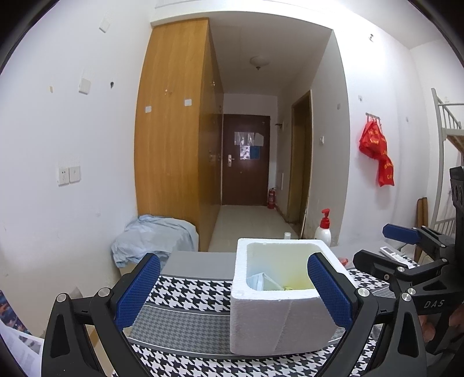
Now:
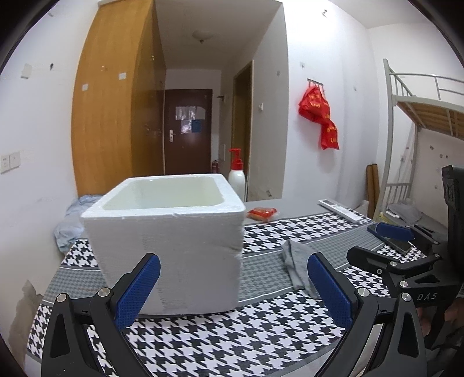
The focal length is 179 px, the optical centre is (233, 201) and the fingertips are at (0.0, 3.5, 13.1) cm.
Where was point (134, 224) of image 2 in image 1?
[286, 304]
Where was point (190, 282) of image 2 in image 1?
[305, 334]
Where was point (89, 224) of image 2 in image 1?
[242, 303]
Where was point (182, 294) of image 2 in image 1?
[294, 342]
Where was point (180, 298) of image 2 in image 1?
[292, 344]
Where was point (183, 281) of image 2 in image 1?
[301, 334]
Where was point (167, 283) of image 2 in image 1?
[288, 336]
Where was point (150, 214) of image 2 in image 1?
[300, 297]
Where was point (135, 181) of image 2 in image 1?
[251, 243]
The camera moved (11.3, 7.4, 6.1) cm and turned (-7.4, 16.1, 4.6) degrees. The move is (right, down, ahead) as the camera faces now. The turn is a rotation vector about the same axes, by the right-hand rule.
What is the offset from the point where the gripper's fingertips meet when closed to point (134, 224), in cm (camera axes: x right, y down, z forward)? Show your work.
In image 1: (286, 304)
Lens distortion: too large to triangulate
Depth by eye ≈ 15.0 cm
Right of the camera ≈ -9.4 cm
Down from the camera ≈ 2.2 cm
From the fingertips = (right, down, depth) - fingertips = (-9.4, 2.2, 15.0) - (0.0, 3.5, 13.1) = (-9.4, -1.3, 1.9) cm
If I closed now, would that point be between the fingertips? no
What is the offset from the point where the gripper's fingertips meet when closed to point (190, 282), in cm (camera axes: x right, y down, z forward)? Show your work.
In image 1: (305, 334)
Lens distortion: too large to triangulate
Depth by eye ≈ 18.9 cm
Right of the camera ≈ -5.0 cm
Down from the camera ≈ 9.4 cm
From the fingertips = (right, down, depth) - fingertips = (-5.0, 9.4, 18.9) - (0.0, 3.5, 13.1) = (-5.0, 5.9, 5.8) cm
If I closed now, would that point be between the fingertips? no
